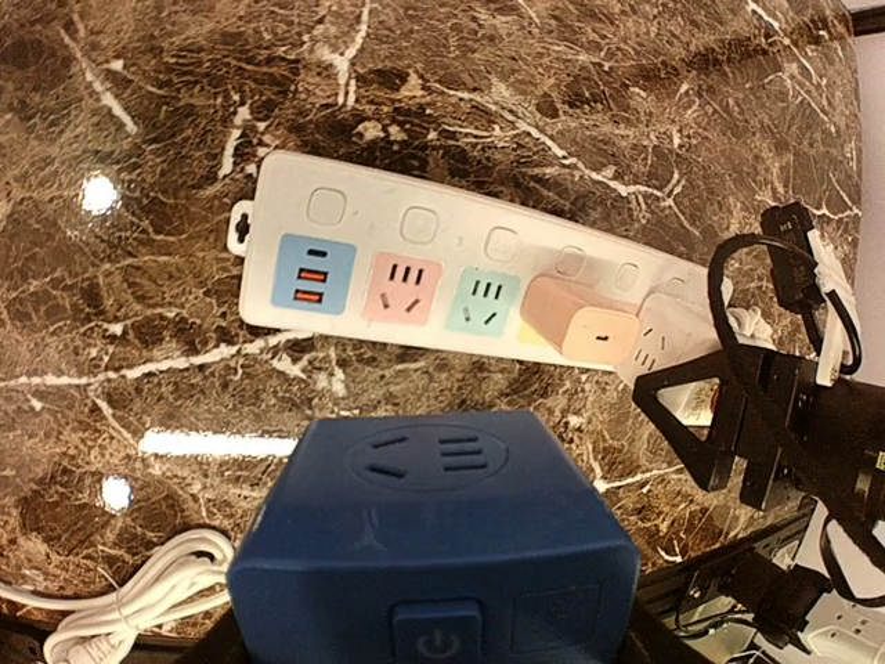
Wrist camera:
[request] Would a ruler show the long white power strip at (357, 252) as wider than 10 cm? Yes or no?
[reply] No.
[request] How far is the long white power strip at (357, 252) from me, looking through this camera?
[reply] 218 mm.
